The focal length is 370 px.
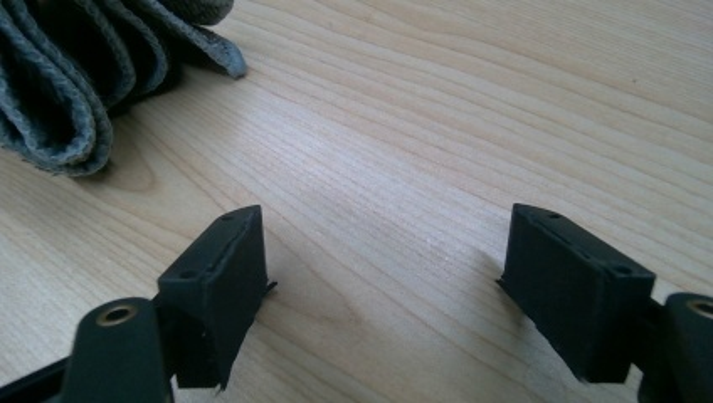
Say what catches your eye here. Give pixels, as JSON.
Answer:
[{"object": "cloth", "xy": [79, 68]}]

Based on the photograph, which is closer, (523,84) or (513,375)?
(513,375)

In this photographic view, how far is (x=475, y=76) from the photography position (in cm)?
14.9

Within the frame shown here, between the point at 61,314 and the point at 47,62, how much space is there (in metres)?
0.071

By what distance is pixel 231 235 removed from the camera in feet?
0.246

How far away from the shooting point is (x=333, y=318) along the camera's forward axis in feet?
0.337

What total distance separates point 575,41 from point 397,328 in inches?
5.82

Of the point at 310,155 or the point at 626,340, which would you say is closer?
the point at 626,340

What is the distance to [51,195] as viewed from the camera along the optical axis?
12.1cm

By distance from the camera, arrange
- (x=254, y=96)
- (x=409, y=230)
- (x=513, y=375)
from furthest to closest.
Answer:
(x=254, y=96) → (x=409, y=230) → (x=513, y=375)

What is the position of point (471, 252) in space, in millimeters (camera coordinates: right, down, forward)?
(35, 16, 112)

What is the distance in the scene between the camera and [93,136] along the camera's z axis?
11.1 centimetres

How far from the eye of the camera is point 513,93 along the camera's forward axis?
0.144 meters

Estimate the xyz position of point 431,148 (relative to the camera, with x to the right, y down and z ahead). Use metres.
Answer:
(0.027, -0.019, 0.131)

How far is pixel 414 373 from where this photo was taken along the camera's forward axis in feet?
0.313

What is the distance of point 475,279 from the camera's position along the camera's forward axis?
0.108 m

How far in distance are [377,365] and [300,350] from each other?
0.069 feet

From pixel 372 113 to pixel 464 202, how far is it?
0.049 metres
